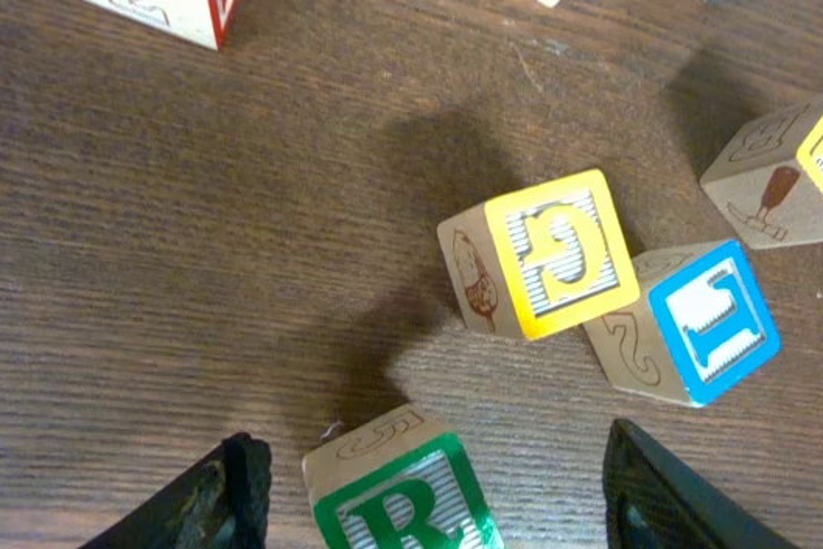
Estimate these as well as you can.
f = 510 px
what in-plane offset gets the end effector aligned with the cube at (x=800, y=179) in the wrist cam view
Measure in cm.
Right by 10.2 centimetres; up by 3.8 centimetres.
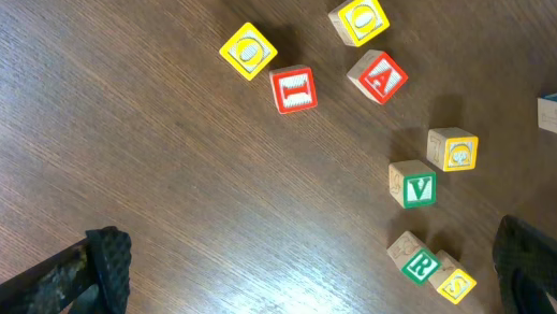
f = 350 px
what in-plane offset gets the end effector aligned with the yellow-faced cube at (x=249, y=52) in the wrist cam view
Measure in cm.
Left by 3.6 centimetres; up by 0.7 centimetres.
